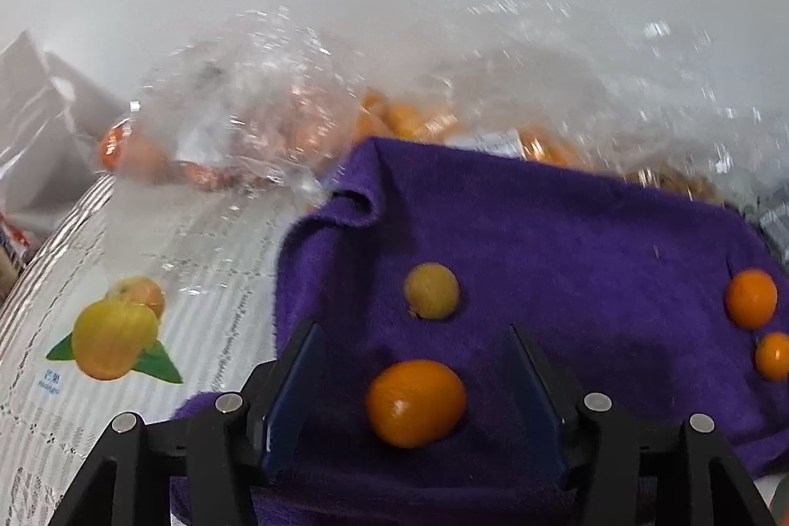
Q: For a loop over y counting up from 0 in top-left-origin pixel coordinates, which is reached first, the yellow-brown round fruit @ column 433, row 290 or the small orange @ column 416, row 403?
A: the yellow-brown round fruit
Q: To push the purple towel @ column 573, row 248 off the farther of the photo's left and right edges, which side of it do I poke, left or right?
A: right
